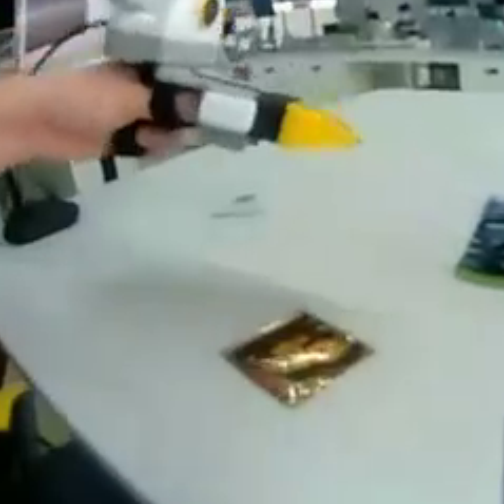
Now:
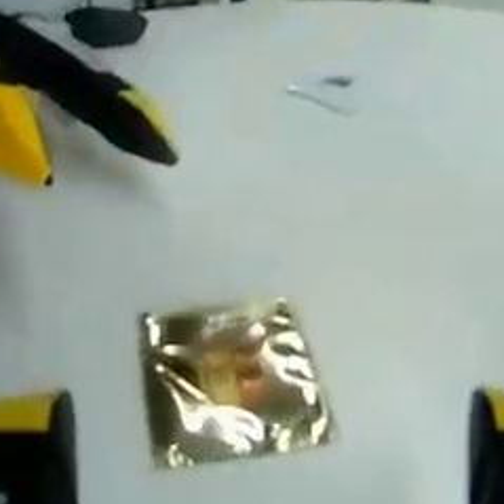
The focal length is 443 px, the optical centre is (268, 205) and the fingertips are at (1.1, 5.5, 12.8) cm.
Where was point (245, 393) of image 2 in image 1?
[313, 351]
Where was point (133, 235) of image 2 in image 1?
[178, 318]
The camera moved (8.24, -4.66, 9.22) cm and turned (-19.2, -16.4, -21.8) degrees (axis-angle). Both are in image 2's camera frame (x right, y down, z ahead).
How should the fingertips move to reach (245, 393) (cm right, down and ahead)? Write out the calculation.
Same point in image 1: (313, 351)
Lens distortion: large, but it mostly cancels out here
With the camera's turn undone = (313, 351) rotated by (19.2, 16.4, 21.8) degrees = (409, 234)
Disparity in x = 409 - 245 = 164 px
Pixels from centre = 409 - 268 = 141 px
Depth = (focal length * move right - pixels from centre * move ahead) / disparity = (443 * 8.24 - 141 * 9.22) / 164 = (3650.32 - 1300.02) / 164 = 2350.3 / 164 = 14.3 cm
Right of the camera ≈ -0.8 cm
Down from the camera ≈ 6.5 cm
Offset = (right, down, depth) - fingertips = (-0.8, 6.5, 14.3) - (1.1, 5.5, 12.8) = (-1.9, 1.0, 1.5) cm
Between the fingers? no
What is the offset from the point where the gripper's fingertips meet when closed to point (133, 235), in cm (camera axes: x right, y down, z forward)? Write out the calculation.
Same point in image 1: (178, 318)
Lens distortion: small
With the camera's turn undone = (178, 318) rotated by (19.2, 16.4, 21.8) degrees = (299, 153)
Disparity in x = 299 - 133 = 166 px
Pixels from centre = 299 - 268 = 31 px
Depth = (focal length * move right - pixels from centre * move ahead) / disparity = (443 * 8.24 - 31 * 9.22) / 166 = (3650.32 - 285.82) / 166 = 3364.5 / 166 = 20.3 cm
Right of the camera ≈ -6.4 cm
Down from the camera ≈ 1.4 cm
Offset = (right, down, depth) - fingertips = (-6.4, 1.4, 20.3) - (1.1, 5.5, 12.8) = (-7.5, -4.1, 7.5) cm
Between the fingers? no
